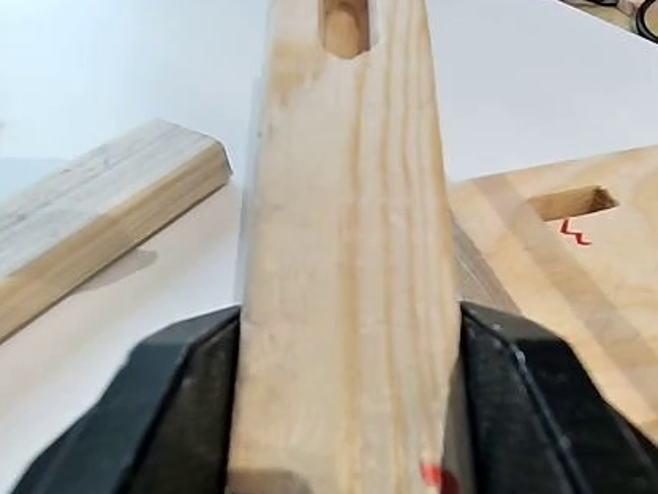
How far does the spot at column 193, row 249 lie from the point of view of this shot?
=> 18.5 centimeters
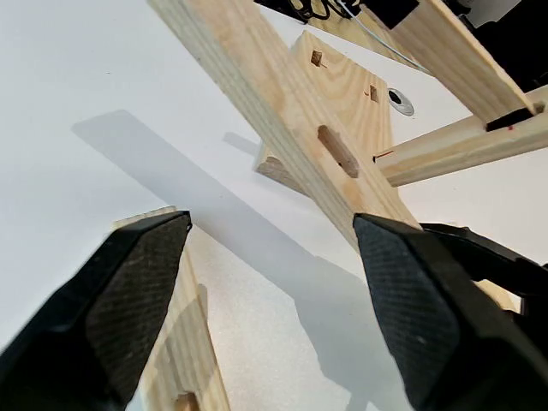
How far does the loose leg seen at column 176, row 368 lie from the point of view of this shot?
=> 12.0 centimeters
